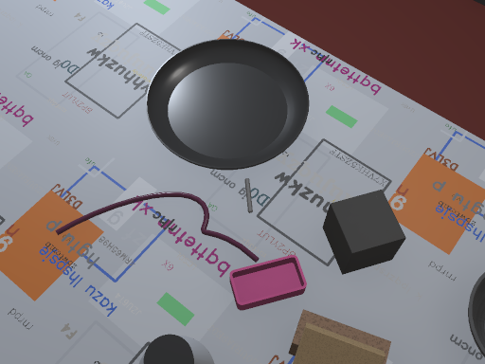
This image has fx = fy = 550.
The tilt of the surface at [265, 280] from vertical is 90°.
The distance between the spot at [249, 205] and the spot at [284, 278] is 8.5 cm.
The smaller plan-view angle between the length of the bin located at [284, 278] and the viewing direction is 73°.
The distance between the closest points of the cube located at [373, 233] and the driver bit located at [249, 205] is 7.3 cm.
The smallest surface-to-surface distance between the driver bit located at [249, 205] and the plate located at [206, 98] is 1.1 cm.
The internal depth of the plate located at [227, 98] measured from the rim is 1.7 cm.
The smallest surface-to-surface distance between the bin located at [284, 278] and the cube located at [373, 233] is 3.9 cm.
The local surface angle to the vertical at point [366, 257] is 0°.
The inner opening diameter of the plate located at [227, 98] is 18.1 cm.
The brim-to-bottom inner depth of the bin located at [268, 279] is 1.4 cm.
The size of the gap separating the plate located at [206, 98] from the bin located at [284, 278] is 10.6 cm.
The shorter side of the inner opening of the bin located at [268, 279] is 3.0 cm.
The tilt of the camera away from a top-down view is 30°.
